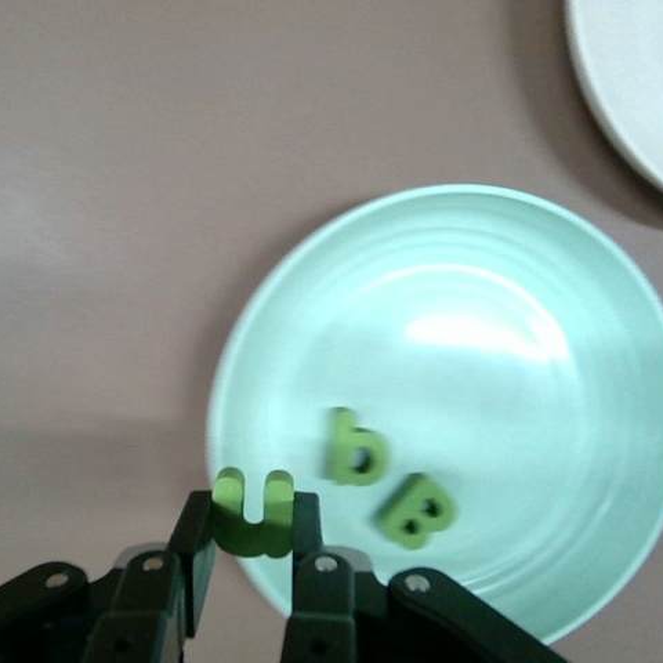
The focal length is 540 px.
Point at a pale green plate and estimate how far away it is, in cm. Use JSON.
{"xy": [485, 332], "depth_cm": 23.5}
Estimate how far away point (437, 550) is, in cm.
24.0
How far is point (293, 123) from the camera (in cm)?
22.5
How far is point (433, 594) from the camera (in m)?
0.106
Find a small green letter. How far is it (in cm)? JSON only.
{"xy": [357, 463], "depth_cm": 23.2}
